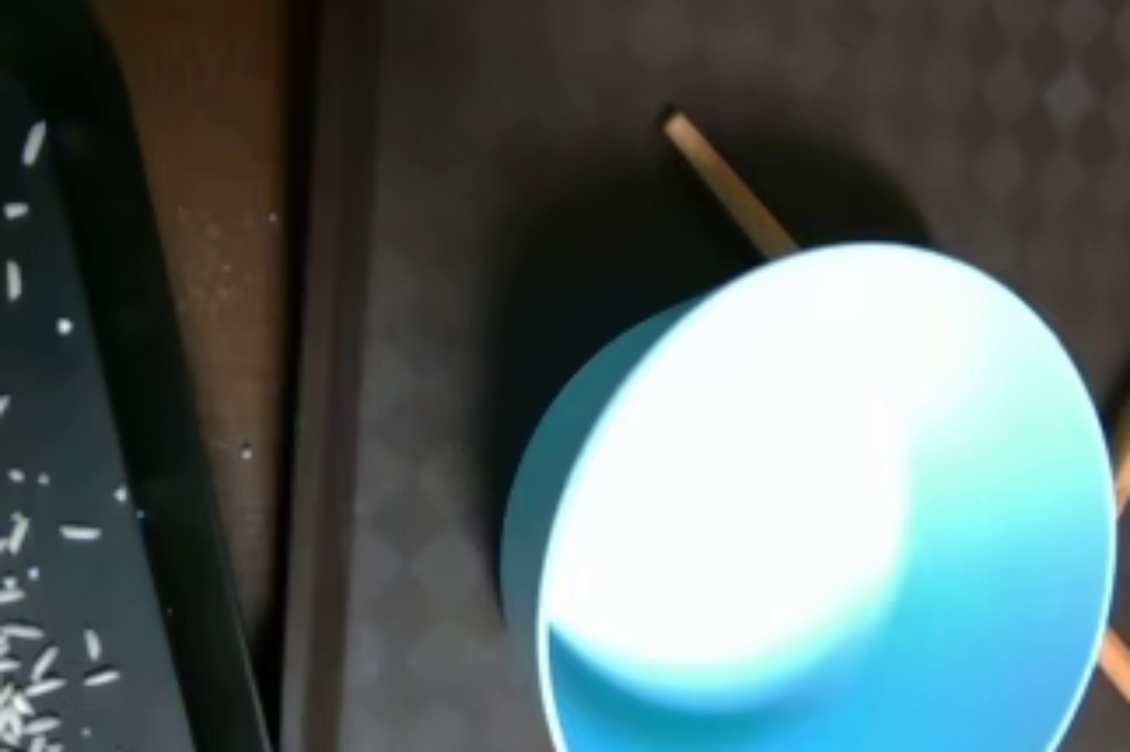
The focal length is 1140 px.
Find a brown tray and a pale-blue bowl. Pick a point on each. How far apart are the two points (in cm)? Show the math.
Brown tray: at (967, 15), depth ≈ 24.3 cm
Pale-blue bowl: at (834, 428), depth ≈ 23.4 cm
Gap across the image ≈ 9.5 cm
Depth gap = 24.3 - 23.4 = 0.9 cm
Distance = √(gap across the image² + depth gap²) = √(9.5² + 0.9²) = 9.5 cm
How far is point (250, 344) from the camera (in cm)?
20.5
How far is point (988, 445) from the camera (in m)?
0.22
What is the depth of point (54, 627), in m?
0.20
